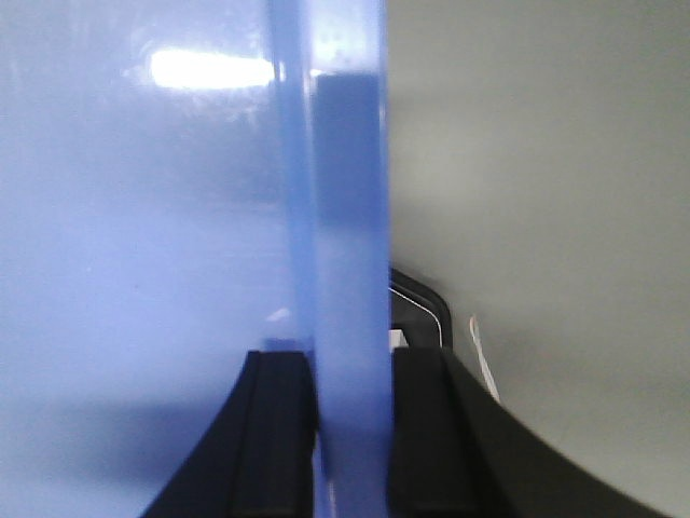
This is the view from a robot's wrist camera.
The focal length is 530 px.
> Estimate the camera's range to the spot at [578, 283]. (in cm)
About 97.3 cm
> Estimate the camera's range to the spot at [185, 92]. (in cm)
About 11.9 cm
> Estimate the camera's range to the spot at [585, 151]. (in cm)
About 92.1 cm
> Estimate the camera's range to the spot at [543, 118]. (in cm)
About 90.5 cm
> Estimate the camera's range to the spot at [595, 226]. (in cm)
About 94.2 cm
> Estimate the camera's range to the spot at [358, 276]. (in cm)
About 9.6 cm
